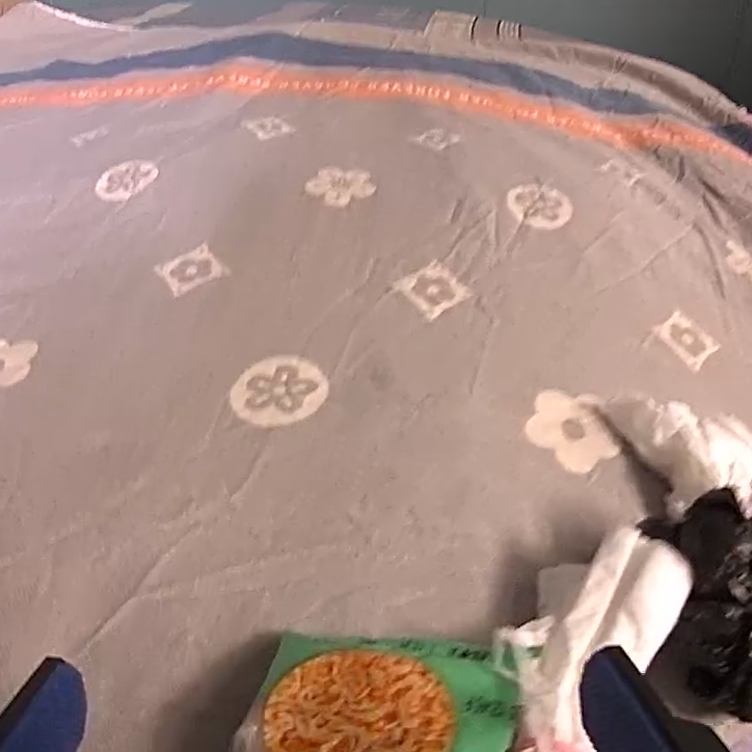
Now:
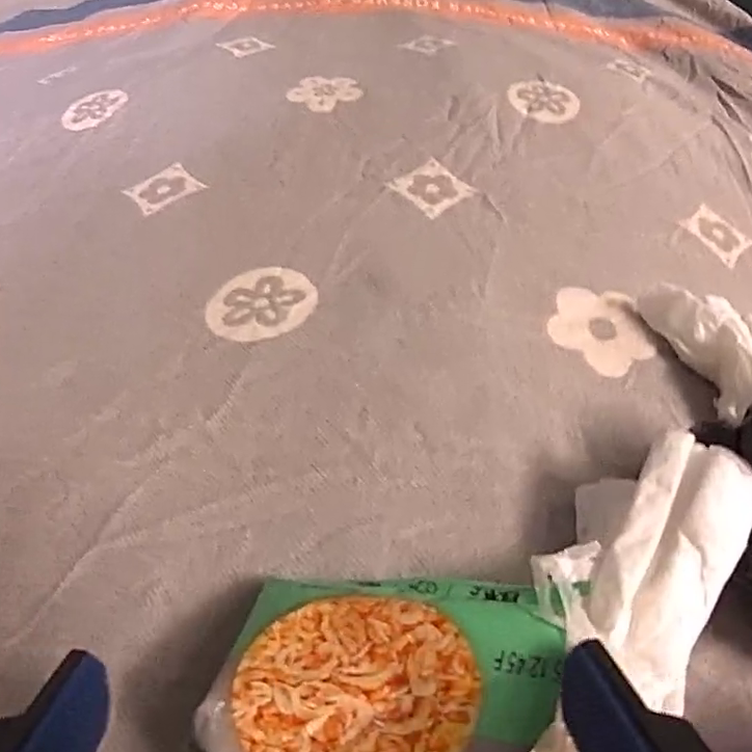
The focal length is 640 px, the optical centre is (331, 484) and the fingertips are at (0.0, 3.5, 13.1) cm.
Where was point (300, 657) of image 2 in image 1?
[316, 695]
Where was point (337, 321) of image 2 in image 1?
[344, 412]
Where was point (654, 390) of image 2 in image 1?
[615, 485]
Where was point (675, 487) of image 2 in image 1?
[619, 574]
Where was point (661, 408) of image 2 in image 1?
[618, 502]
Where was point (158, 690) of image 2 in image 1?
[189, 720]
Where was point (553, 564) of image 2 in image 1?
[511, 634]
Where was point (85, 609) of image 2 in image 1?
[125, 649]
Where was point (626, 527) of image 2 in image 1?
[577, 604]
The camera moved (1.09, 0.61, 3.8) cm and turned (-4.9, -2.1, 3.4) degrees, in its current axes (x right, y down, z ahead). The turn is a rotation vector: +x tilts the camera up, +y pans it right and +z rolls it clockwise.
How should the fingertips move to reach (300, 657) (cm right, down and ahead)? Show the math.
Match in image 1: (316, 695)
Lens distortion: small
With the camera's turn undone = (316, 695) rotated by (4.9, 2.1, -3.4) degrees = (350, 636)
Shift in x = 350 − 300 = 50 px
Pixels from centre = 350 − 331 = 19 px
Depth = (focal length × move right − pixels from centre × move ahead) / shift = (640 × 1.09 − 19 × 3.8) / 50 = (697.6 − 72.2) / 50 = 625.4 / 50 = 12.5 cm
Right of the camera = (x − centre x) × depth / focal length = (300 − 331) × 12.5 / 640 = -0.6 cm
Down from the camera = (y − centre y) × depth / focal length = (657 − 484) × 12.5 / 640 = 3.4 cm
Offset = (right, down, depth) − fingertips = (-0.6, 3.4, 12.5) − (0.0, 3.5, 13.1) = (-0.6, -0.1, -0.6) cm
Would the fingertips close on that exact spot? yes
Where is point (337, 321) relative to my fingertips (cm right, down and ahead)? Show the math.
Match in image 1: (344, 412)
Lens distortion: too large to triangulate
Estimated depth ≈ 23.4 cm
Right of the camera = (x − centre x) × depth / focal length = (337 − 331) × 23.4 / 640 = 0.2 cm
Down from the camera = (y − centre y) × depth / focal length = (321 − 484) × 23.4 / 640 = -6.0 cm
Offset = (right, down, depth) − fingertips = (0.2, -6.0, 23.4) − (0.0, 3.5, 13.1) = (0.2, -9.5, 10.3) cm
Would the fingertips close on that exact spot? no
